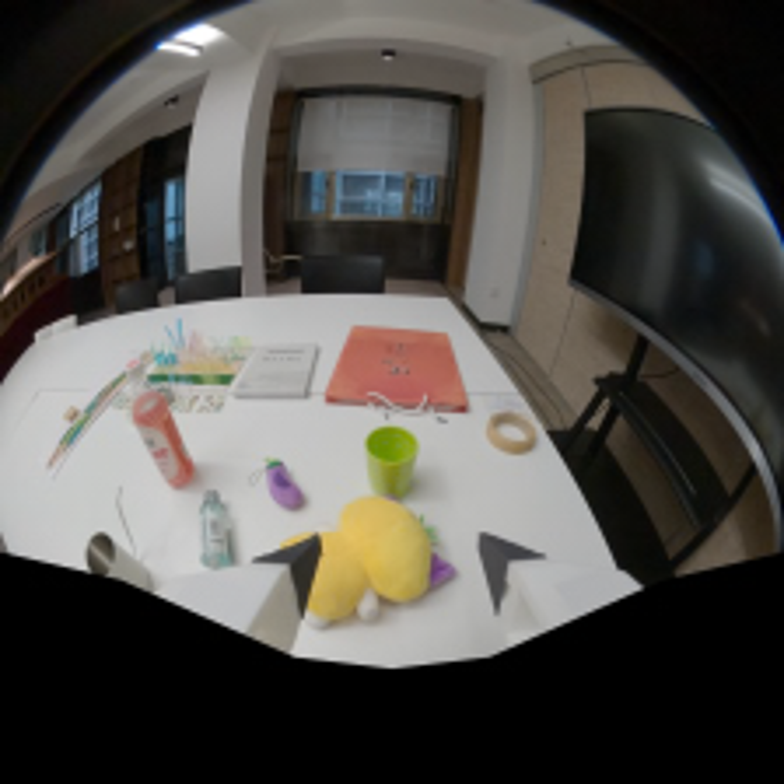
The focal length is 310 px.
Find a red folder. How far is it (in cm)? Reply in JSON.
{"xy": [404, 365], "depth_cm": 73.9}
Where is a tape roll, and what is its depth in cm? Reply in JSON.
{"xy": [509, 446], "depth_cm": 52.3}
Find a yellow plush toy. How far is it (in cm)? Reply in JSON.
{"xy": [376, 547], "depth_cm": 28.7}
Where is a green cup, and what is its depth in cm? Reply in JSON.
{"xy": [390, 449], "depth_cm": 45.5}
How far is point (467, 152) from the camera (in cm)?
295.6
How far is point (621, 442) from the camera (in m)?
1.337
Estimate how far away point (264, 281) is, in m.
3.098
